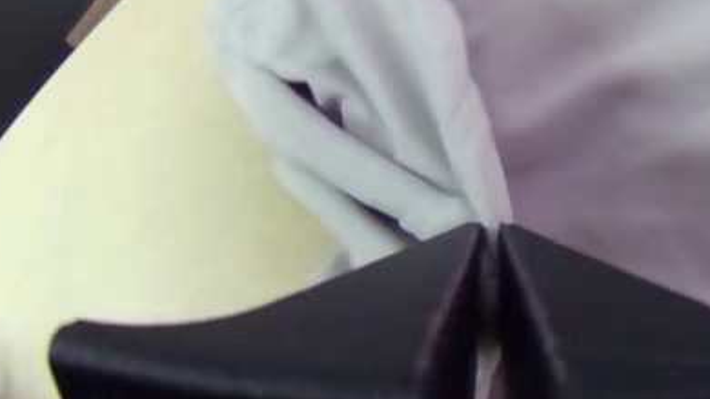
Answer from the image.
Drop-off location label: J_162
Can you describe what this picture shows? A blurry close-up shows dark gripper jaws at folded, pale fabric lying on a light yellowish surface.
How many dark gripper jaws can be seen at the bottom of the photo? Two jaws
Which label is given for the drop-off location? J_162
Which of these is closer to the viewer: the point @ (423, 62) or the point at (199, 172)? point @ (423, 62)
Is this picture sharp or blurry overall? Blurry
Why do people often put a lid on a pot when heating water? A lid traps heat so the water boils faster.
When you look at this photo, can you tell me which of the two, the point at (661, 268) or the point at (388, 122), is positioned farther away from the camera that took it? point at (388, 122)
